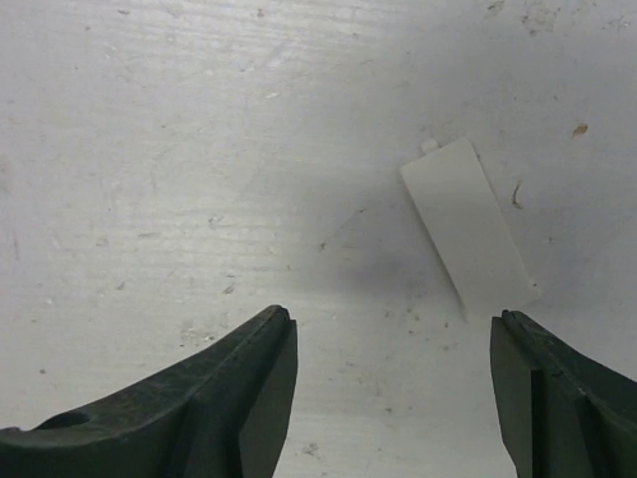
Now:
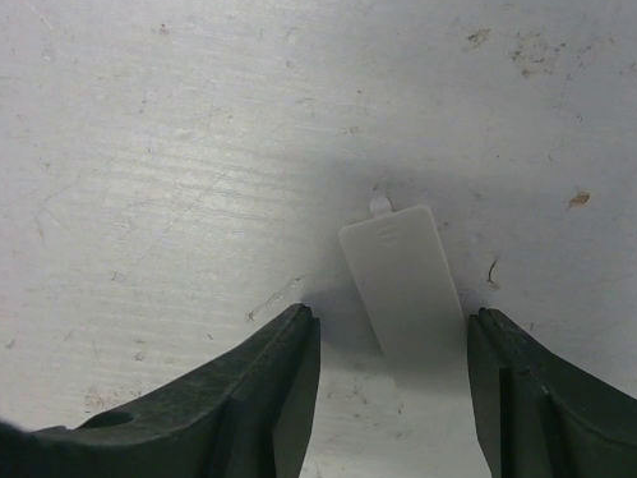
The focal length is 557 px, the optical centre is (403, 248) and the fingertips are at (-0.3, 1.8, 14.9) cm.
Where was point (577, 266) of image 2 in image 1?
[582, 185]
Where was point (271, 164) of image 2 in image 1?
[343, 114]
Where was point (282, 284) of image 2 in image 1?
[348, 215]
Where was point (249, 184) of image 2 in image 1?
[324, 133]
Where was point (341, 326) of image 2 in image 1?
[398, 248]
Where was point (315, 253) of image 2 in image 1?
[375, 187]
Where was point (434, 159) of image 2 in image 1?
[467, 103]
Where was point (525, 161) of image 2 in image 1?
[536, 101]
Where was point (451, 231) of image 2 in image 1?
[483, 162]
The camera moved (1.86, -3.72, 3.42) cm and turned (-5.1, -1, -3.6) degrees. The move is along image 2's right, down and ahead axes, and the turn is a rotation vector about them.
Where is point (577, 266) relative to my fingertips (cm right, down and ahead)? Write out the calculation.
Same point in image 1: (582, 185)
Lens distortion: small
Corrected for the turn = (582, 185) rotated by (5.1, 1, 3.6) degrees = (601, 146)
Parallax in y = 146 - 266 = -120 px
Pixels from centre = 146 - 248 = -102 px
Depth = (focal length * move down - pixels from centre * move ahead) / parallax = (557 * (-3.72) - (-102) * 3.42) / (-120) = (-2072.04 - (-348.84)) / (-120) = -1723.2 / (-120) = 14.4 cm
Right of the camera = (x - centre x) * depth / focal length = (577 - 403) * 14.4 / 557 = 4.5 cm
Down from the camera = (y - centre y) * depth / focal length = (266 - 248) * 14.4 / 557 = 0.5 cm
Offset = (right, down, depth) - fingertips = (4.5, 0.5, 14.4) - (-0.3, 1.8, 14.9) = (4.8, -1.3, -0.5) cm
Between the fingers? maybe
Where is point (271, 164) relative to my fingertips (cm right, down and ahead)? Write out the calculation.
Same point in image 1: (343, 114)
Lens distortion: small
Corrected for the turn = (343, 114) rotated by (5.1, 1, 3.6) degrees = (362, 57)
Parallax in y = 57 - 164 = -107 px
Pixels from centre = 57 - 248 = -191 px
Depth = (focal length * move down - pixels from centre * move ahead) / parallax = (557 * (-3.72) - (-191) * 3.42) / (-107) = (-2072.04 - (-653.22)) / (-107) = -1418.82 / (-107) = 13.3 cm
Right of the camera = (x - centre x) * depth / focal length = (271 - 403) * 13.3 / 557 = -3.2 cm
Down from the camera = (y - centre y) * depth / focal length = (164 - 248) * 13.3 / 557 = -2.0 cm
Offset = (right, down, depth) - fingertips = (-3.2, -2.0, 13.3) - (-0.3, 1.8, 14.9) = (-2.9, -3.8, -1.6) cm
Between the fingers? no
